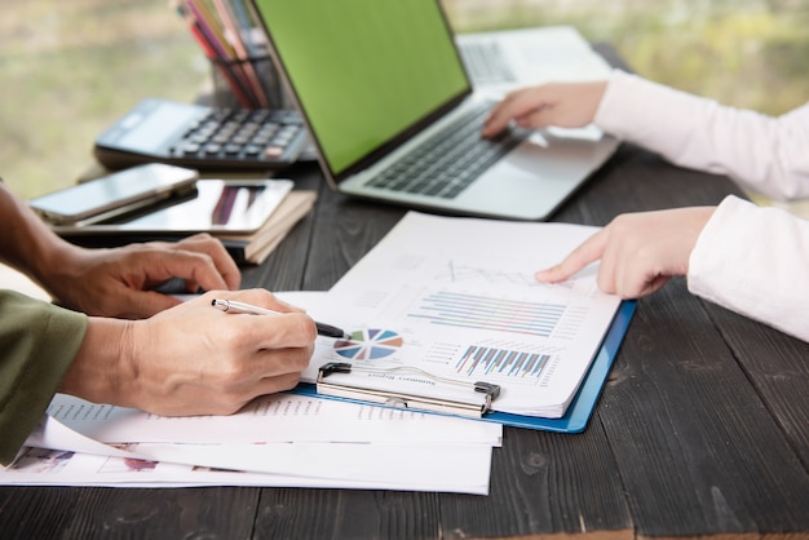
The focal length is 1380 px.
Q: Calculate the distance from the clipboard clip at pixel (407,399) to the clipboard at pixel (544,424). Measure in millimeters.
A: Straight line: 88 mm.
Q: Estimate how far from the lens the tablet at pixel (197,209) is. Measure in millimeters.
A: About 1143 mm.
Q: Can u tell how long the clipboard clip at pixel (407,399) is
Measure in millimeters.
A: That's around 111 mm.
Q: Can u tell how long the tablet at pixel (197,209) is
Measure in millimeters.
A: Roughly 199 mm.
Q: Tell me the actual length of the calculator at pixel (202,137). Measure in millimeters.
A: Best guess, 197 mm.
